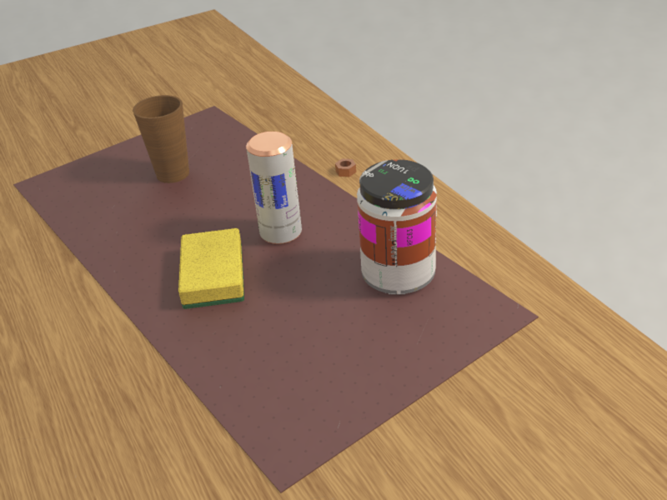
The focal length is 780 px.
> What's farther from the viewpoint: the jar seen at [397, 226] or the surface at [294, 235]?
The surface at [294, 235]
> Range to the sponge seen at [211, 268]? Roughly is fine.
899 millimeters
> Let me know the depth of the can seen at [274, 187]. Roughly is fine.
916 millimeters
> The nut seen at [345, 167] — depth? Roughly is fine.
1080 millimeters
